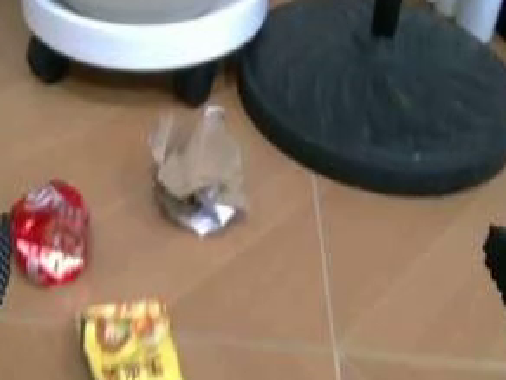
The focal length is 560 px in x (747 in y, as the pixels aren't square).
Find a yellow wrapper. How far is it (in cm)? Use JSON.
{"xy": [130, 351], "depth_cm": 54.6}
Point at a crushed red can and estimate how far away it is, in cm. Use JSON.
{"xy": [49, 217], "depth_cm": 60.9}
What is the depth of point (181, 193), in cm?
63.8
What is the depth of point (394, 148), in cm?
71.8
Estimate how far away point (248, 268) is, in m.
0.645
